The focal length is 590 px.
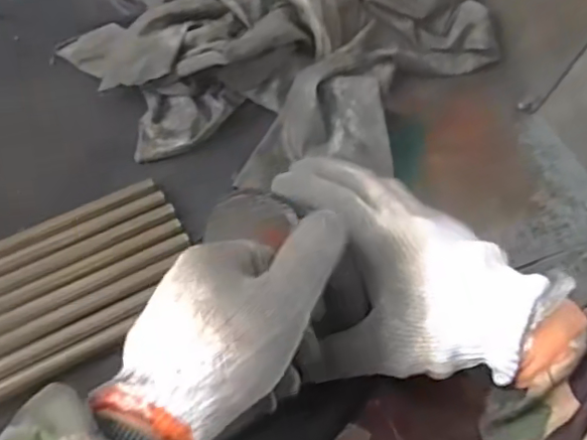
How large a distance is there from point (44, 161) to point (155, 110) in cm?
10.1

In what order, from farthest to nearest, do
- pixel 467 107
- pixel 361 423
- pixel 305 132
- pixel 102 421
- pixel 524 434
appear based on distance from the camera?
pixel 467 107 → pixel 305 132 → pixel 361 423 → pixel 524 434 → pixel 102 421

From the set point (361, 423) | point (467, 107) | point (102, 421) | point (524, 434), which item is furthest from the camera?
point (467, 107)

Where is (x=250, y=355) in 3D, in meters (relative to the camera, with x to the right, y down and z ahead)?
(-0.020, 0.060, 0.256)

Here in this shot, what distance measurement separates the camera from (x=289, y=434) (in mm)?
388

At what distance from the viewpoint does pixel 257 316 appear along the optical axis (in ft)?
0.85

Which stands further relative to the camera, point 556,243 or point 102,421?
point 556,243

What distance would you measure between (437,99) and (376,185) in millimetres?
220

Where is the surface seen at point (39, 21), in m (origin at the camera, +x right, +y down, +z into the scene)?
(-0.238, -0.185, 0.530)

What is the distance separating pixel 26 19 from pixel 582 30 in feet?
1.54

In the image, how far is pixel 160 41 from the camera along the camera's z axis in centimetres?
47.9

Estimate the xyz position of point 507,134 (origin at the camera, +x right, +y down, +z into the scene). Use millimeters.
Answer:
(180, -72, 538)

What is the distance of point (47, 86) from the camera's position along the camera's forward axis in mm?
492

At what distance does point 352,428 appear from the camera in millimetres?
391

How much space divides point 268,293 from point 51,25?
1.320 ft

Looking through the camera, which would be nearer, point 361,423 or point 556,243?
point 361,423

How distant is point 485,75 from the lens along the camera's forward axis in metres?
0.57

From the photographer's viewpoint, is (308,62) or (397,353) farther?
(308,62)

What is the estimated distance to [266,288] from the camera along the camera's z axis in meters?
0.27

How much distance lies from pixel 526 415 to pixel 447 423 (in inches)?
3.29

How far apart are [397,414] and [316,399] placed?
54mm

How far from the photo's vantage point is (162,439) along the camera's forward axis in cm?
23.1

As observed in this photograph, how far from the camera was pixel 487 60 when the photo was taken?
1.862 ft
